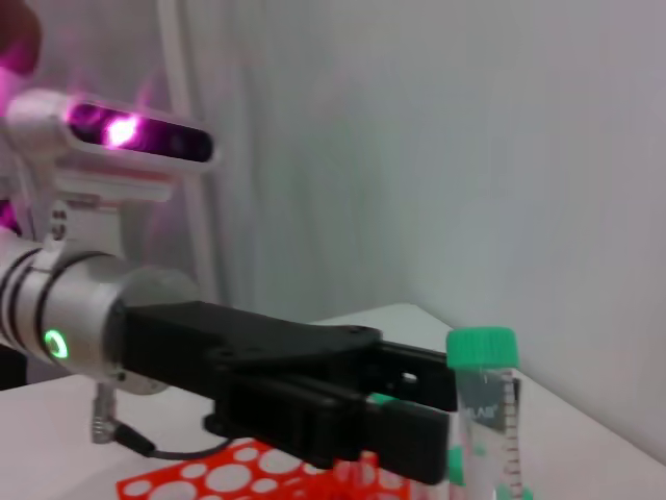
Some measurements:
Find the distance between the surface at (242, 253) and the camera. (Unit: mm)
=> Roughly 1281 millimetres.
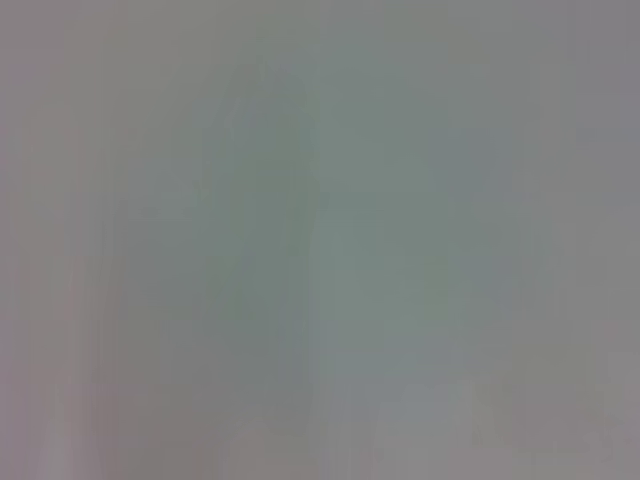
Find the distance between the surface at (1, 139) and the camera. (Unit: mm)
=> Roughly 522 millimetres.
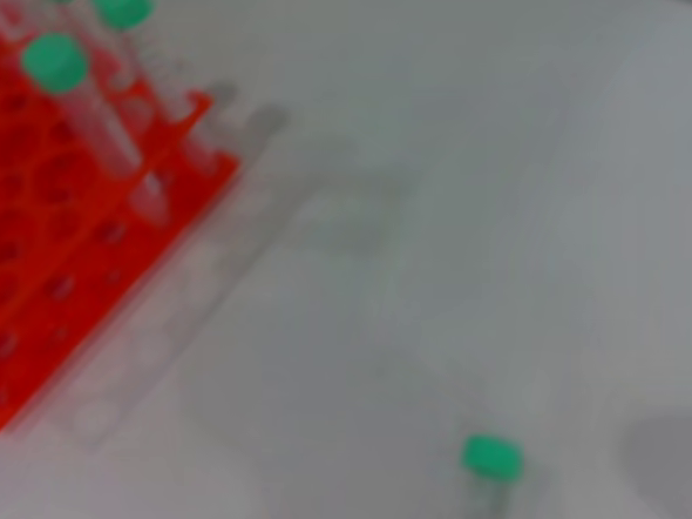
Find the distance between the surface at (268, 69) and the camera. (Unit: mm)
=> Roughly 345 millimetres.
